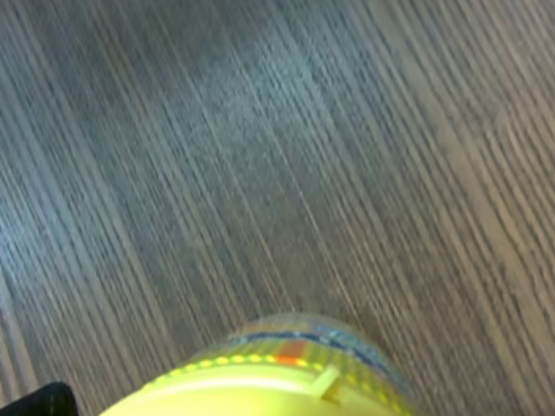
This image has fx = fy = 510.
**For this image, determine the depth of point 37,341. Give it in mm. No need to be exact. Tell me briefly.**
Along the camera's viewing axis, point 37,341 is 149 millimetres out.

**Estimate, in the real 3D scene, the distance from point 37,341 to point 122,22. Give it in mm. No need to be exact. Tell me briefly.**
The segment joining point 37,341 and point 122,22 has a length of 95 millimetres.

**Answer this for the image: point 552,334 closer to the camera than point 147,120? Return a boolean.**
True

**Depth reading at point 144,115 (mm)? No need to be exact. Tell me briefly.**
The range from the camera to point 144,115 is 152 millimetres.

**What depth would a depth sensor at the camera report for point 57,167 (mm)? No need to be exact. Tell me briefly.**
The distance from the camera to point 57,167 is 153 millimetres.

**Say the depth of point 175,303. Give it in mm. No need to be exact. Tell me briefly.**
In this image, the depth of point 175,303 is roughly 145 millimetres.

